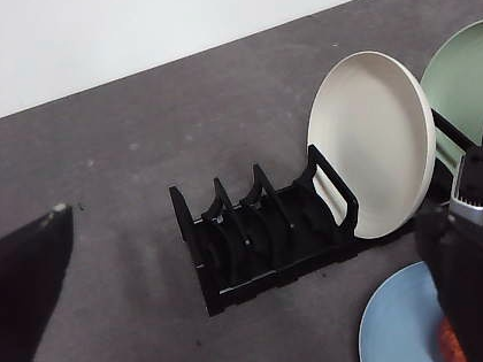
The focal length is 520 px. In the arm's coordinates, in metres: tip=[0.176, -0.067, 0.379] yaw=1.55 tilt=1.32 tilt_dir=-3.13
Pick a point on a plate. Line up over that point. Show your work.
Plate: pixel (398, 333)
Spot straight below the gripper: below the picture
Error right in the picture ≈ 0.026 m
Error up in the picture ≈ -0.045 m, ignoring height (the point only appears above the landing spot because of the viewpoint)
Picture right, in the arm's axes = (cos(yaw), sin(yaw)) = (cos(1.55), sin(1.55)) = (0.021, 1.000)
Picture up, in the arm's axes = (-sin(yaw), cos(yaw)) = (-1.000, 0.021)
Move = error right × picture right + error up × picture up = 0.026 × (0.021, 1.000) + (-0.045) × (-1.000, 0.021) = (0.046, 0.025) m
Goal = tip + move = (0.176, -0.067) + (0.046, 0.025) = (0.222, -0.042) m
Length of the move = √(0.046² + 0.025²) = 0.052 m
Lined up before the move (within 0.02 m)? 0.052 ≥ 0.02, so no
